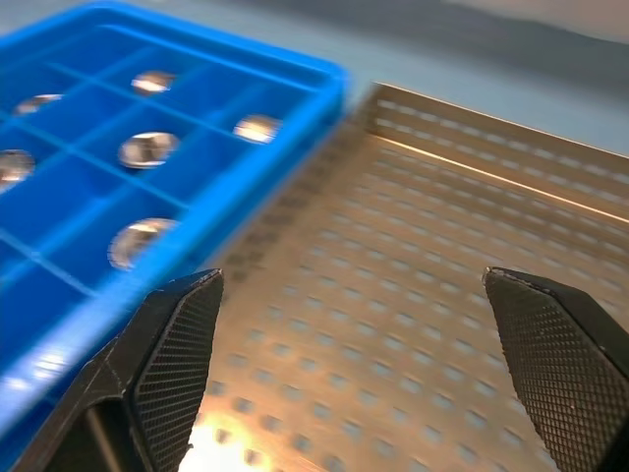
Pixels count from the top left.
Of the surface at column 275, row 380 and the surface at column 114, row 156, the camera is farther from the surface at column 114, row 156.
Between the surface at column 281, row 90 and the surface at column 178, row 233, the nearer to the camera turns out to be the surface at column 178, row 233.
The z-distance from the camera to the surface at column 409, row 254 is 24 centimetres.
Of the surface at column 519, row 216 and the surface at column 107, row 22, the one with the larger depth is the surface at column 107, row 22.
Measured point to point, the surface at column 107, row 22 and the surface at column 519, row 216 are 36 centimetres apart.
